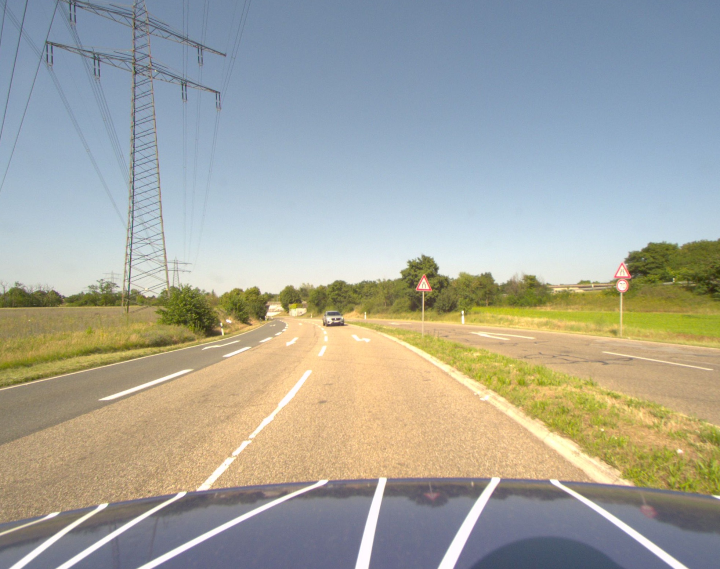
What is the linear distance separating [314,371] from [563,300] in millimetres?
60595

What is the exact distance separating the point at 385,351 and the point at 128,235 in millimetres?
56864

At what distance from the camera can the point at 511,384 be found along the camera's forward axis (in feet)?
19.5

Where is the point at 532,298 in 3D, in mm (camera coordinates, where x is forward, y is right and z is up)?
(61698, 33161, -2650)

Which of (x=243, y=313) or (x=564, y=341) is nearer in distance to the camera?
(x=564, y=341)

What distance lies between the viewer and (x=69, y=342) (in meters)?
16.4

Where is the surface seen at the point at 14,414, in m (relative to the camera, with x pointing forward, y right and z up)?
(6.36, -6.23, -2.37)

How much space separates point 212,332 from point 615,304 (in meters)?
53.8

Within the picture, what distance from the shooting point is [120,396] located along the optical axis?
24.2ft

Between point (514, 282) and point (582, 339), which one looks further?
point (514, 282)

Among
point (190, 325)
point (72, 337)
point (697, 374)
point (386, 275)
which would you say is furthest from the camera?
point (386, 275)

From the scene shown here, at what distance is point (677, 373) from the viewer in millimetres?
6838

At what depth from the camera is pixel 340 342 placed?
675 inches

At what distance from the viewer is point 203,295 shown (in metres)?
28.0

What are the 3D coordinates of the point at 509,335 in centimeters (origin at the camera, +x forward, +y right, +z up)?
(1692, 794, -270)

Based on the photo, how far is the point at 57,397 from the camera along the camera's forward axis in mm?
7541

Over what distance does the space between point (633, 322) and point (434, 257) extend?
2624 centimetres

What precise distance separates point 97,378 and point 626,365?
46.7 feet

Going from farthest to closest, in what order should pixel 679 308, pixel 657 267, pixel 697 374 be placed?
pixel 657 267 → pixel 679 308 → pixel 697 374

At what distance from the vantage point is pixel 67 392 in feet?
26.2

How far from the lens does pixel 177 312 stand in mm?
26478

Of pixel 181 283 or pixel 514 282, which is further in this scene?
pixel 514 282

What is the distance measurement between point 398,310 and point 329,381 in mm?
46533
